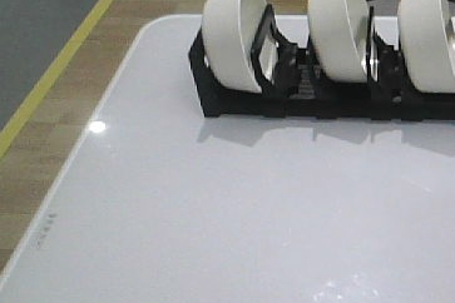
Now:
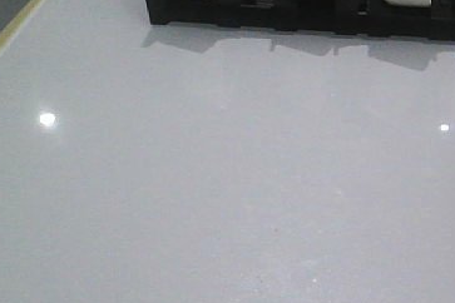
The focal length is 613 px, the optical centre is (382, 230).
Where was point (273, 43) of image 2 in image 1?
[315, 132]
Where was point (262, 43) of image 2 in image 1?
[305, 132]
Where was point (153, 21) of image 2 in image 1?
[206, 115]
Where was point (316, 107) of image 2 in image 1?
[355, 200]
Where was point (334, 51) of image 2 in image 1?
[370, 138]
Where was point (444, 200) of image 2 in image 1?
out of view
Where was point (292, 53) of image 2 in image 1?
[332, 141]
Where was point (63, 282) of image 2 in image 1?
out of view
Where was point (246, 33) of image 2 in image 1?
[290, 121]
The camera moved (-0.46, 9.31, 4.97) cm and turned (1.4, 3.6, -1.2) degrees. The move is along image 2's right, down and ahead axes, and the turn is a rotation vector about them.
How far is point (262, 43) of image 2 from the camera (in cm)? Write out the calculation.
Match in image 1: (305, 132)
Lens distortion: small
Without the rotation = (305, 132) rotated by (-1.4, -3.6, 1.2) degrees = (268, 144)
Parallax in y = 144 - 43 = 101 px
Pixels from centre = 144 - 230 = -86 px
Depth = (focal length × move down - pixels from centre × move ahead) / parallax = (613 × 9.31 - (-86) × 4.97) / 101 = (5707.03 - (-427.42)) / 101 = 6134.45 / 101 = 60.7 cm
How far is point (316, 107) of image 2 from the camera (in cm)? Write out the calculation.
Match in image 1: (355, 200)
Lens distortion: small
Without the rotation = (355, 200) rotated by (-1.4, -3.6, 1.2) degrees = (317, 214)
Parallax in y = 214 - 107 = 107 px
Pixels from centre = 214 - 230 = -16 px
Depth = (focal length × move down - pixels from centre × move ahead) / parallax = (613 × 9.31 - (-16) × 4.97) / 107 = (5707.03 - (-79.52)) / 107 = 5786.55 / 107 = 54.1 cm
